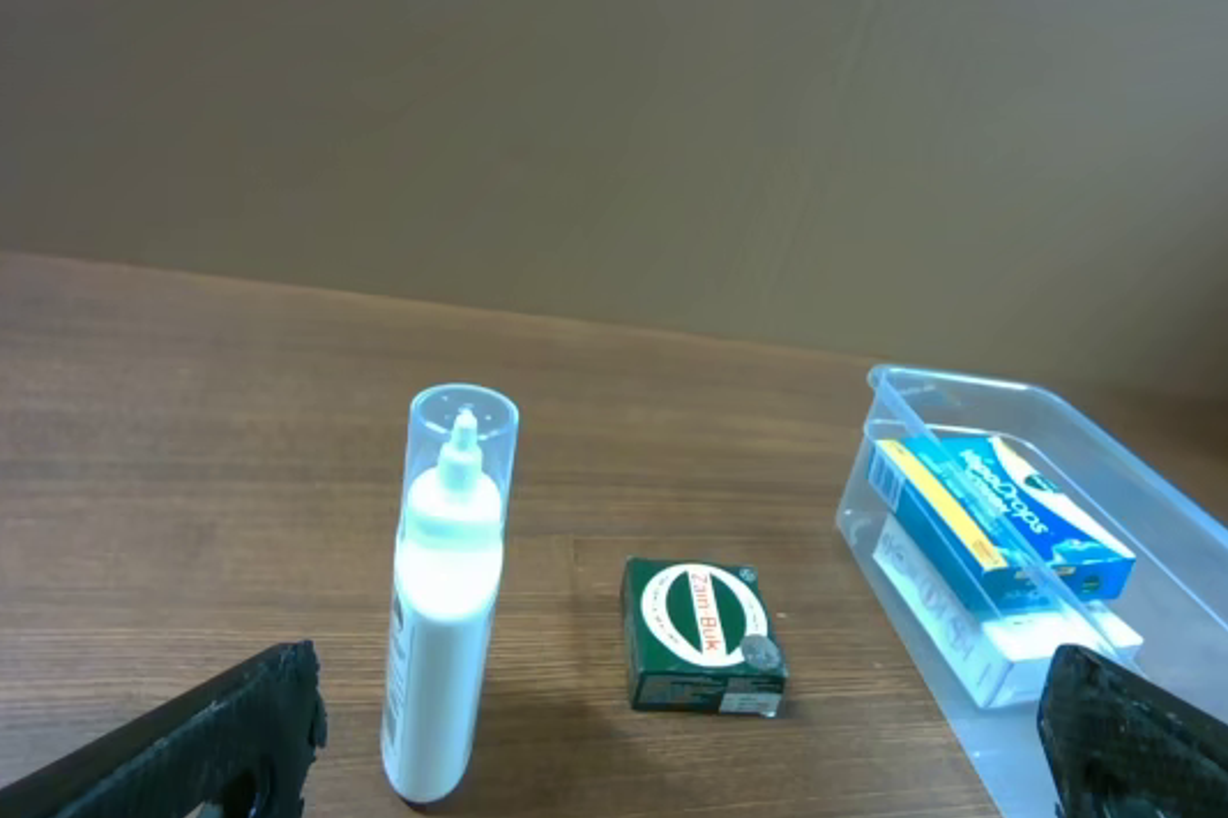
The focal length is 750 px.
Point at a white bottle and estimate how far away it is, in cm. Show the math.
Location: (466, 418)
Endpoints: (395, 589), (494, 600)
Size in the image = √((494 - 395)² + (600 - 589)²) = 100 px
Actual size ≈ 2.7 cm
Distance = focal length × actual size / size in the image = 750 × 2.7 / 100 = 20.3 cm
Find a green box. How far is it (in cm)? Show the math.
Location: (708, 667)
Endpoints: (625, 633), (775, 641)
Size in the image = √((775 - 625)² + (641 - 633)²) = 150 px
Actual size ≈ 6.3 cm
Distance = focal length × actual size / size in the image = 750 × 6.3 / 150 = 31.5 cm
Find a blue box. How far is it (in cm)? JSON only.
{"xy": [964, 480], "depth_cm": 37.3}
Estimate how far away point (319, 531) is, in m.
0.35
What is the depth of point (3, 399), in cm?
37.4
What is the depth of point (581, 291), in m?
0.60
